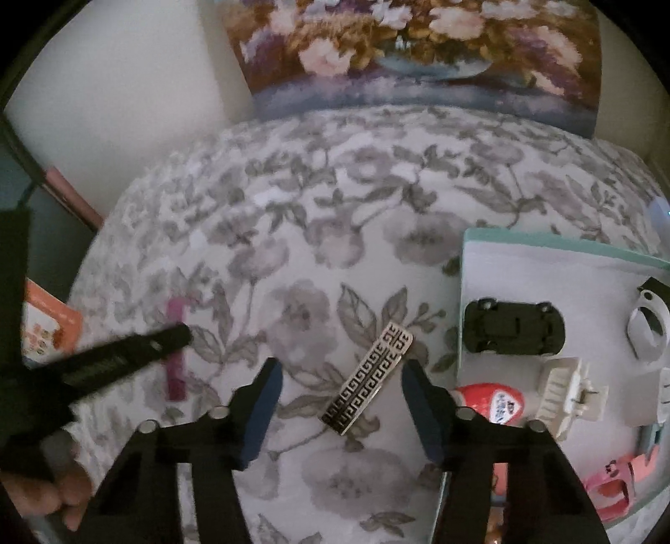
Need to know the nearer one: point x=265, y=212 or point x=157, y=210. point x=265, y=212
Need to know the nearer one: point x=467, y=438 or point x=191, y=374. point x=467, y=438
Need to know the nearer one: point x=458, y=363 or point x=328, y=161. point x=458, y=363
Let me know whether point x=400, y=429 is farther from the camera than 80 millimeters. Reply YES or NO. YES
